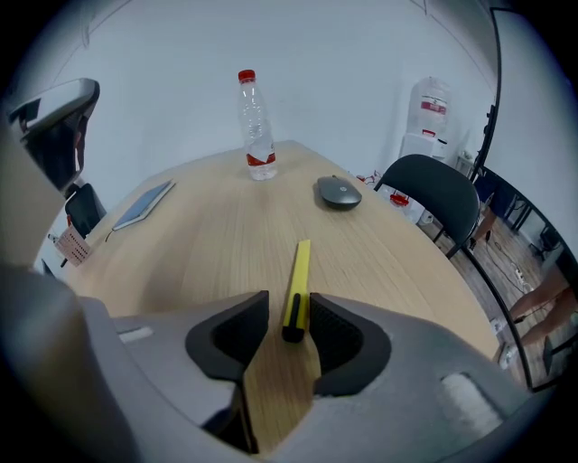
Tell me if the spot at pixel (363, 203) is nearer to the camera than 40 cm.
Yes
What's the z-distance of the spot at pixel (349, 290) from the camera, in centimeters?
Around 11.0 cm
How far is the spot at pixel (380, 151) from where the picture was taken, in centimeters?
Around 85.3 cm
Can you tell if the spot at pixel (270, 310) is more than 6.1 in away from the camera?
No
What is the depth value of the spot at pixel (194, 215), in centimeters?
Around 21.9 cm
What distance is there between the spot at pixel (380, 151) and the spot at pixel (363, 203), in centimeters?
Around 102.3 cm
